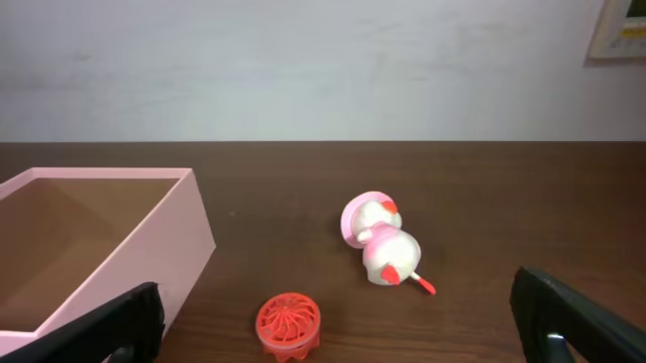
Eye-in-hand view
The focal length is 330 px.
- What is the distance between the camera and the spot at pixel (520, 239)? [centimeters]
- ~36.1cm
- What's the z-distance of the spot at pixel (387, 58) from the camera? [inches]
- ~21.7in
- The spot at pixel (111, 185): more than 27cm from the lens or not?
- yes
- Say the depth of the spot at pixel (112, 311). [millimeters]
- ~73mm
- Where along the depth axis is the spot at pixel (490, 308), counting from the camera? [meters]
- ~0.287m
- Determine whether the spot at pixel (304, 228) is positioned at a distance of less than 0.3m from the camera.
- no
